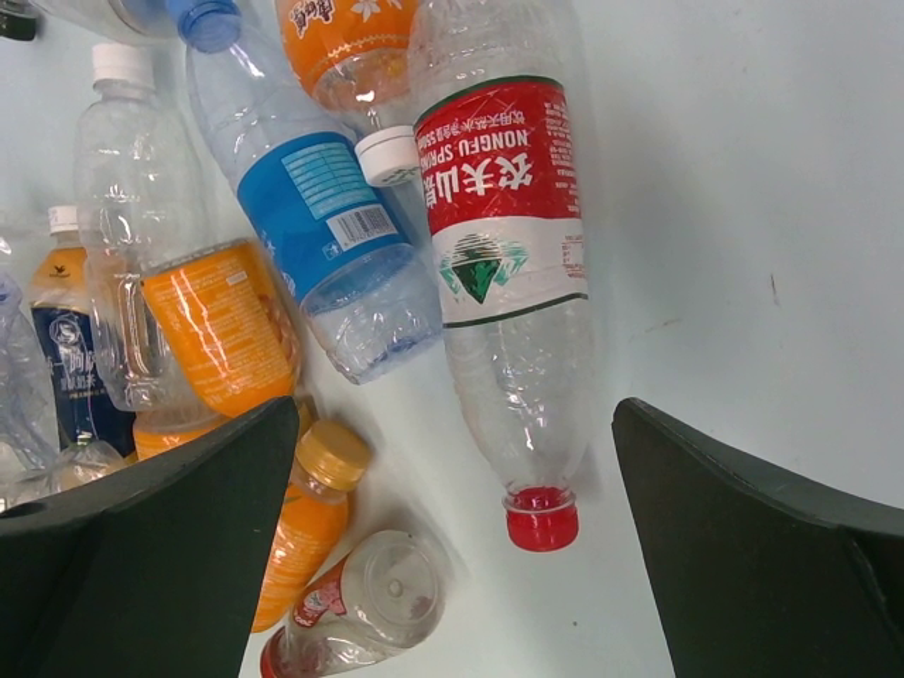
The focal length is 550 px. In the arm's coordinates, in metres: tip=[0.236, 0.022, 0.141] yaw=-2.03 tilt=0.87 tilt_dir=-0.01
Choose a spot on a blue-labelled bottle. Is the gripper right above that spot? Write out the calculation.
Blue-labelled bottle: pixel (359, 281)
Where the gripper would land: (540, 365)
Offset right in the image ≈ -0.082 m
Offset up in the image ≈ 0.032 m
Image right, in the arm's axes = (cos(yaw), sin(yaw)) = (cos(-2.03), sin(-2.03)) = (-0.443, -0.896)
Image up, in the arm's axes = (-sin(yaw), cos(yaw)) = (0.896, -0.443)
Move = offset right × image right + offset up × image up = -0.082 × (-0.443, -0.896) + 0.032 × (0.896, -0.443) = (0.065, 0.059) m
Target = tip + move = (0.236, 0.022) + (0.065, 0.059) = (0.301, 0.081) m
Length of the move = √(0.065² + 0.059²) = 0.088 m
Lined up (within 0.02 m)? 0.088 ≥ 0.02, so no
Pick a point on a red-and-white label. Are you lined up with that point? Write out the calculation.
Red-and-white label: pixel (495, 144)
Where the gripper would land: (540, 365)
Offset right in the image ≈ -0.014 m
Offset up in the image ≈ 0.081 m
Image right, in the arm's axes = (cos(yaw), sin(yaw)) = (cos(-2.03), sin(-2.03)) = (-0.443, -0.896)
Image up, in the arm's axes = (-sin(yaw), cos(yaw)) = (0.896, -0.443)
Move = offset right × image right + offset up × image up = -0.014 × (-0.443, -0.896) + 0.081 × (0.896, -0.443) = (0.079, -0.023) m
Target = tip + move = (0.236, 0.022) + (0.079, -0.023) = (0.315, -0.001) m
Length of the move = √(0.079² + (-0.023)²) = 0.082 m
Lined up (within 0.02 m)? 0.082 ≥ 0.02, so no
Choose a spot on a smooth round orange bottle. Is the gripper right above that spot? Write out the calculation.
Smooth round orange bottle: pixel (331, 455)
Where the gripper would land: (540, 365)
Offset right in the image ≈ -0.121 m
Offset up in the image ≈ -0.059 m
Image right, in the arm's axes = (cos(yaw), sin(yaw)) = (cos(-2.03), sin(-2.03)) = (-0.443, -0.896)
Image up, in the arm's axes = (-sin(yaw), cos(yaw)) = (0.896, -0.443)
Move = offset right × image right + offset up × image up = -0.121 × (-0.443, -0.896) + (-0.059) × (0.896, -0.443) = (0.001, 0.135) m
Target = tip + move = (0.236, 0.022) + (0.001, 0.135) = (0.237, 0.157) m
Length of the move = √(0.001² + 0.135²) = 0.135 m
Lined up (within 0.02 m)? 0.135 ≥ 0.02, so no
